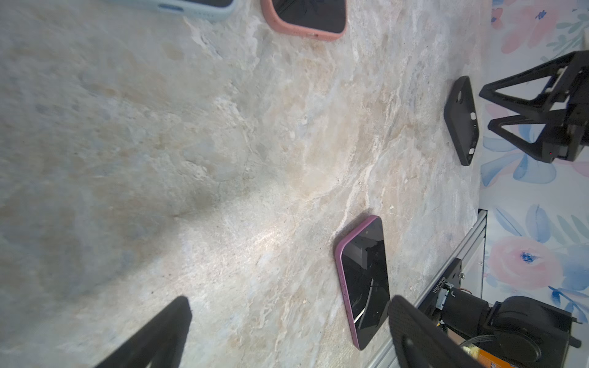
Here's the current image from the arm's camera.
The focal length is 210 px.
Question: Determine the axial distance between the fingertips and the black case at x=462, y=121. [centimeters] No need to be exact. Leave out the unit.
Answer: 30

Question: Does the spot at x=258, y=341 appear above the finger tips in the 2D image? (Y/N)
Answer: N

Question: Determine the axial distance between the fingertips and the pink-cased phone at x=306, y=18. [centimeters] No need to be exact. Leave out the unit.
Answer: 12

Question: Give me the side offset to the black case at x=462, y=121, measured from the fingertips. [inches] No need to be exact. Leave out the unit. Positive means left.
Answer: -12

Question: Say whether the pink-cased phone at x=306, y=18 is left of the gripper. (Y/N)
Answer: N

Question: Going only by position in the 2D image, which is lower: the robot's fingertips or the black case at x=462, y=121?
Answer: the robot's fingertips

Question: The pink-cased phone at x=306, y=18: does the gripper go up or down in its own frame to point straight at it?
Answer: up

